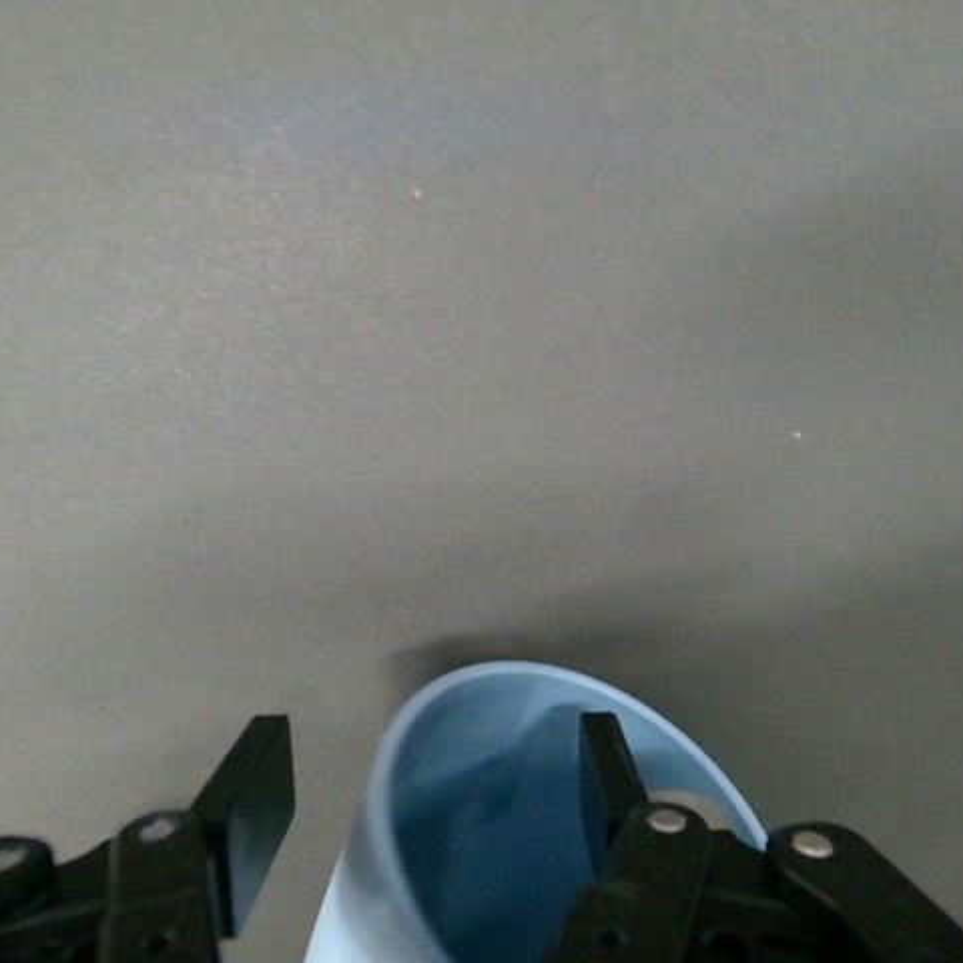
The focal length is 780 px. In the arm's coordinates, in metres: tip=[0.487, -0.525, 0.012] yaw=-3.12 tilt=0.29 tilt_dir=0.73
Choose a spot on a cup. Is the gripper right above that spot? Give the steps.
Cup: pixel (500, 823)
Going straight down, the gripper lands at: (436, 784)
Gap right in the picture ≈ 0.012 m
Gap up in the picture ≈ -0.014 m
Picture right, in the arm's axes = (cos(yaw), sin(yaw)) = (cos(-3.12), sin(-3.12)) = (-1.000, -0.022)
Picture up, in the arm's axes = (-sin(yaw), cos(yaw)) = (0.022, -1.000)
Move = gap right × picture right + gap up × picture up = 0.012 × (-1.000, -0.022) + (-0.014) × (0.022, -1.000) = (-0.012, 0.014) m
New position = tip + move = (0.487, -0.525) + (-0.012, 0.014) = (0.475, -0.511) m
Length of the move = √((-0.012)² + 0.014²) = 0.018 m
Lined up (within 0.02 m)? 0.018 < 0.02, so yes
